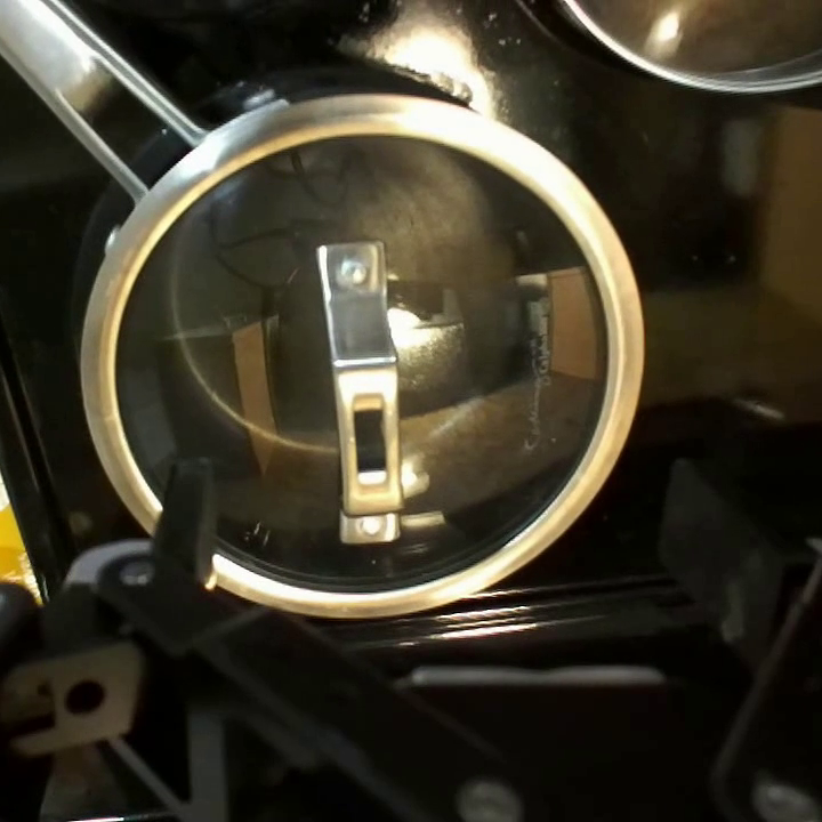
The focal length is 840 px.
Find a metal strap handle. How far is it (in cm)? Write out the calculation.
Position in the image: (51, 72)
Opposite edges: (43, 101), (105, 41)
Apparent size = √((105 − 43)² + (101 − 41)²) = 86 px
Real size ≈ 2.5 cm
Depth = focal length × real size ÷ apparent size = 840 × 2.5 ÷ 86 = 24.4 cm
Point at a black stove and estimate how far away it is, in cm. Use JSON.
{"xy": [813, 220], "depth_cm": 38.7}
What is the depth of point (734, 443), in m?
0.436
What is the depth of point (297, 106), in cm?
23.6
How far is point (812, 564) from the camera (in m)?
0.125
